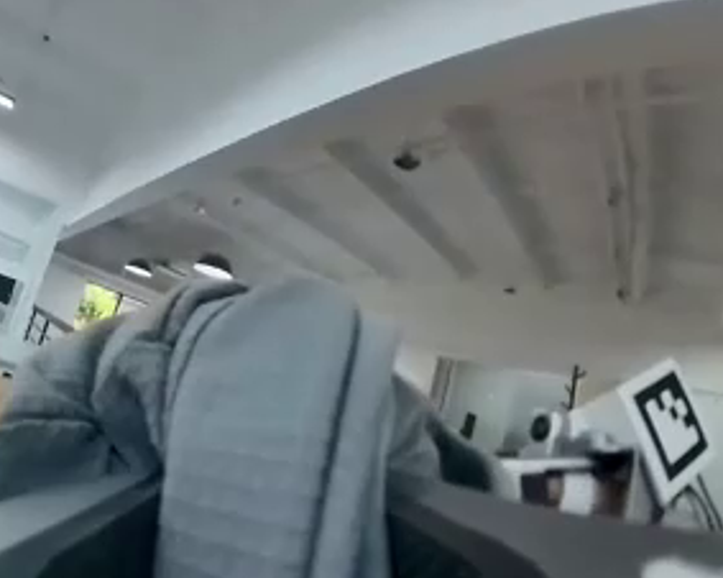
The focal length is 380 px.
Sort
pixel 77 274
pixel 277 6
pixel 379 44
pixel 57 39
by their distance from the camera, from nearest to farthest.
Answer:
pixel 379 44
pixel 277 6
pixel 57 39
pixel 77 274

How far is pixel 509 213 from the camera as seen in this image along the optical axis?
180.62 inches

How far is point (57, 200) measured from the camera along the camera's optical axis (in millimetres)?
3801

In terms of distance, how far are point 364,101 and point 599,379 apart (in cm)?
642.4

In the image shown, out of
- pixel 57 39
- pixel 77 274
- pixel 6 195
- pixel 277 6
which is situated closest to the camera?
pixel 277 6

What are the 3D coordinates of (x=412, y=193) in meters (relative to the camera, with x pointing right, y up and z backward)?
(0.654, 1.176, -4.827)

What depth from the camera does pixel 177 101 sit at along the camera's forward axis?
2589mm

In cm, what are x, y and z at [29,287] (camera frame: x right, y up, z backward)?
(-399.5, -1.2, -355.8)

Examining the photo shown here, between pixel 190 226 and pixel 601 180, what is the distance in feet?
19.690

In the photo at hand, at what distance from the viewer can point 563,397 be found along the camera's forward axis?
6.816 metres

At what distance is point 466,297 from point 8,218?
7538 mm

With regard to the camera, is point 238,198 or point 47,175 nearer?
point 47,175

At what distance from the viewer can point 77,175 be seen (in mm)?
3966

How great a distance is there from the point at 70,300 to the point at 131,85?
4.337 metres

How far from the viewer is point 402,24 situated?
124.1 centimetres

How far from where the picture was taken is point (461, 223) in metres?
5.339

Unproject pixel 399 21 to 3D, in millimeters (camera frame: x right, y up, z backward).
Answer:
(185, 953, -1260)

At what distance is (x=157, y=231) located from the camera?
20.931 ft

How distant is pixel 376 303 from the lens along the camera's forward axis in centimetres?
811.2

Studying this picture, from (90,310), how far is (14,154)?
3489 millimetres

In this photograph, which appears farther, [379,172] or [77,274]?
[77,274]

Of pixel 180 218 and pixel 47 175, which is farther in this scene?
pixel 180 218

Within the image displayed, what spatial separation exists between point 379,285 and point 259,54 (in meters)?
6.433
